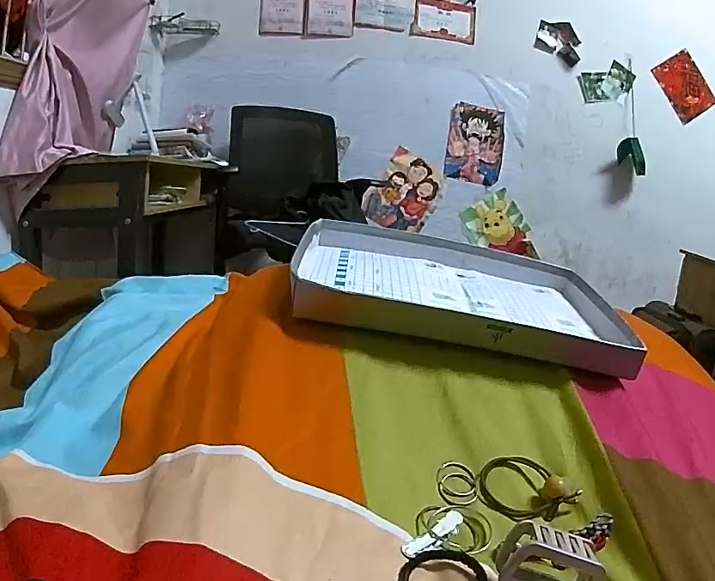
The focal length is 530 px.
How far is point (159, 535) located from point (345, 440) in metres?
0.16

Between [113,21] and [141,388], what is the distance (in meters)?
1.63

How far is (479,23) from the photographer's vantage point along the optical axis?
220.7 centimetres

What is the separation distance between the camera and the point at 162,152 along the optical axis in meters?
1.85

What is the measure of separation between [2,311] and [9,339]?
0.379 feet

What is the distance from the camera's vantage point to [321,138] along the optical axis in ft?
7.21

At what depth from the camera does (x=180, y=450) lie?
305 millimetres

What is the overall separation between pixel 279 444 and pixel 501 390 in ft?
0.70

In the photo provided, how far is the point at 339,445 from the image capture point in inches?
14.00

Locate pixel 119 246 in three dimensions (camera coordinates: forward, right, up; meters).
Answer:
(1.199, -0.564, 0.130)

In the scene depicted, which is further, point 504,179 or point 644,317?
point 504,179

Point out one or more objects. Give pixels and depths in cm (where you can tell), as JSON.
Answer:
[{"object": "striped bedspread", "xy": [209, 385], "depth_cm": 37.3}, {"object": "grey tray", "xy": [467, 333], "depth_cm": 45.5}, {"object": "black hair tie", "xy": [446, 573]}]

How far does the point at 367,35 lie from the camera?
2214 millimetres

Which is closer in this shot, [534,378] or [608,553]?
[608,553]

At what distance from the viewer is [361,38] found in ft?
7.27

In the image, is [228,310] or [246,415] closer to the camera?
[246,415]

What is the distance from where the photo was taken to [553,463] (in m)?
0.39

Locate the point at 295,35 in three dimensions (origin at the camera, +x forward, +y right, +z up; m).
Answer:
(2.202, -0.234, 1.175)
